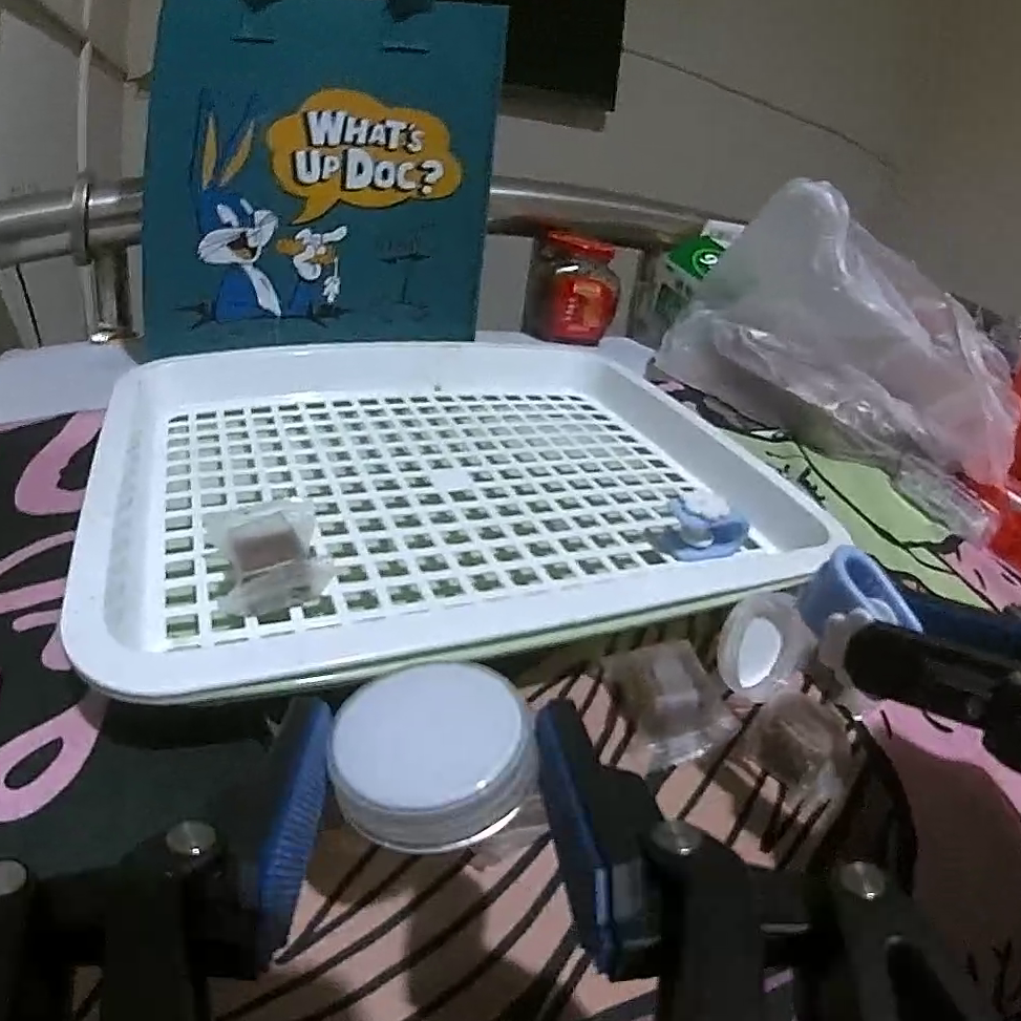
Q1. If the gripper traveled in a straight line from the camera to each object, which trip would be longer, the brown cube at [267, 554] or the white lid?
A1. the brown cube

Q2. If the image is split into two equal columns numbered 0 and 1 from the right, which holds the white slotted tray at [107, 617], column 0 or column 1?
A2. column 1

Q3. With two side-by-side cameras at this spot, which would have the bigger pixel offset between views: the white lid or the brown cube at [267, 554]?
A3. the white lid

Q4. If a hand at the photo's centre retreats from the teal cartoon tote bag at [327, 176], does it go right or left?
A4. right

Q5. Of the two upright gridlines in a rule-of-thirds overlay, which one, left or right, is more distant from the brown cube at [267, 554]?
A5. right

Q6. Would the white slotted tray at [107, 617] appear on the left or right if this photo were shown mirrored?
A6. right

